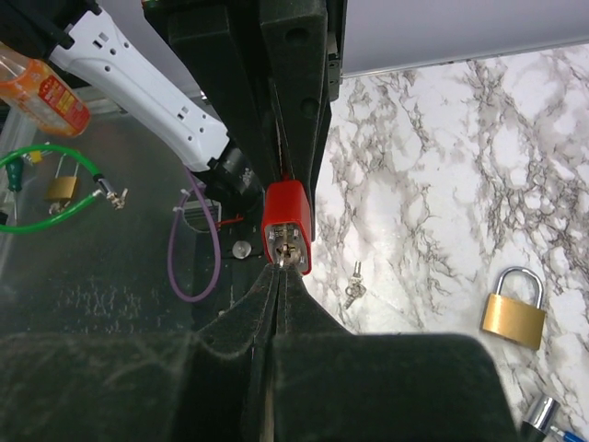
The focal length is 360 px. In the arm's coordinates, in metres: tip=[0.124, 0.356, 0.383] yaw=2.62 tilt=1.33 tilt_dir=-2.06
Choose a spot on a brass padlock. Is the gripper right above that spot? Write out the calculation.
Brass padlock: pixel (513, 319)
Going straight down, the gripper lands at: (333, 358)
Offset right in the picture: about 0.230 m
Offset up in the picture: about 0.038 m
Picture right, in the arm's axes = (cos(yaw), sin(yaw)) = (cos(2.62), sin(2.62)) = (-0.867, 0.498)
Picture up, in the arm's axes = (-sin(yaw), cos(yaw)) = (-0.498, -0.867)
Move = offset right * picture right + offset up * picture up = 0.230 * (-0.867, 0.498) + 0.038 * (-0.498, -0.867) = (-0.218, 0.082) m
New position = tip + move = (0.124, 0.356) + (-0.218, 0.082) = (-0.094, 0.438) m
Distance to move = sqrt((-0.218)^2 + 0.082^2) = 0.233 m
Lined up (within 0.02 m)? 0.233 >= 0.02, so no
